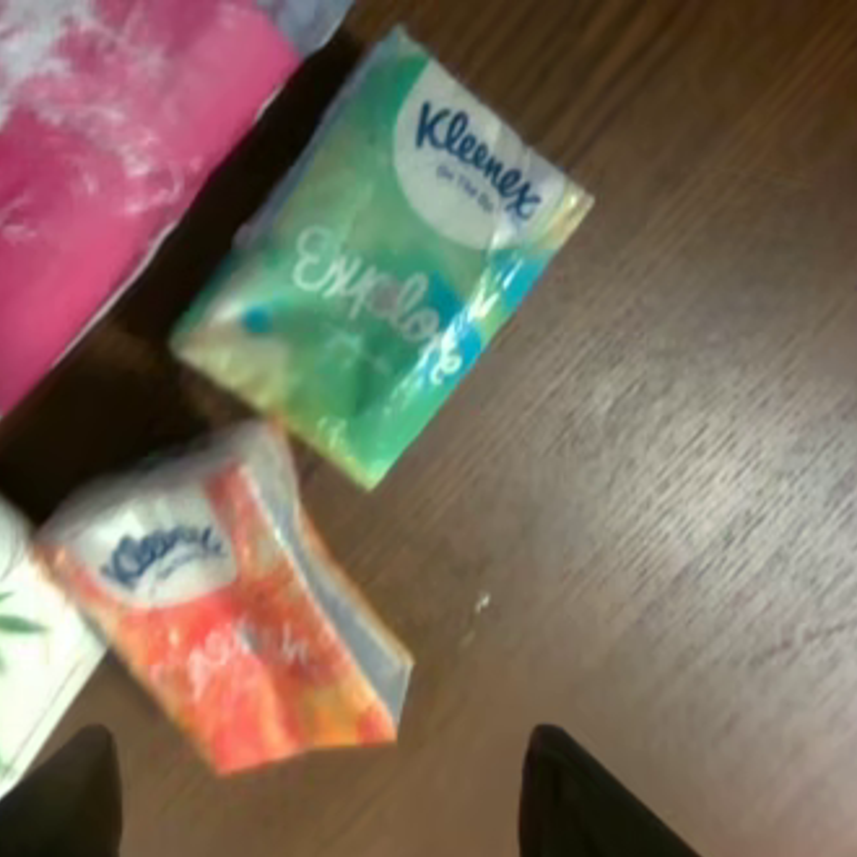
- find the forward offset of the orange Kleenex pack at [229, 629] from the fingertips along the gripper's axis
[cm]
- The orange Kleenex pack at [229, 629]: 7.5 cm.
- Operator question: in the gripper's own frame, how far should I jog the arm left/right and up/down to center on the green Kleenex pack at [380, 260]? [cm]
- The in-plane displacement from the gripper axis to the green Kleenex pack at [380, 260] amounts to 1.3 cm to the right and 4.1 cm up.
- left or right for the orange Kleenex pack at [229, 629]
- That's left.
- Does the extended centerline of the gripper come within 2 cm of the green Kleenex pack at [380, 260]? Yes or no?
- no
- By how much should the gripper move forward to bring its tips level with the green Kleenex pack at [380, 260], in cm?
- 8.4 cm ahead.
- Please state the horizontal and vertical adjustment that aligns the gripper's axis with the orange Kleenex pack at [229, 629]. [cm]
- You'd move 1.7 cm to the left and 3.4 cm down.
